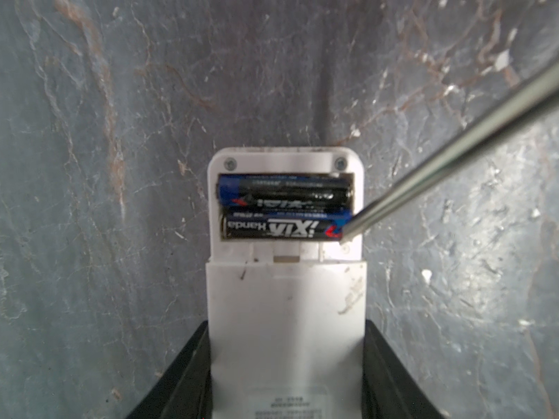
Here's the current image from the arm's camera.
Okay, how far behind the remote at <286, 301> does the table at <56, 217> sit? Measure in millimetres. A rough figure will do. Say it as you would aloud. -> sixty-two millimetres
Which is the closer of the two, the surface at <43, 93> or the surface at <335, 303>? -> the surface at <335, 303>
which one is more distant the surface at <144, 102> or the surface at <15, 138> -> the surface at <15, 138>
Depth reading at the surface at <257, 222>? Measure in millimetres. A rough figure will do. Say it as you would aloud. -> eighty millimetres
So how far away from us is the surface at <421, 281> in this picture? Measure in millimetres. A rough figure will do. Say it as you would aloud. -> eighty-nine millimetres
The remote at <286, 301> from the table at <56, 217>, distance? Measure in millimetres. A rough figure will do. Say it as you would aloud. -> one hundred fifty millimetres
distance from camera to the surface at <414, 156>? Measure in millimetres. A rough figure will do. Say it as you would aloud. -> eighty-three millimetres
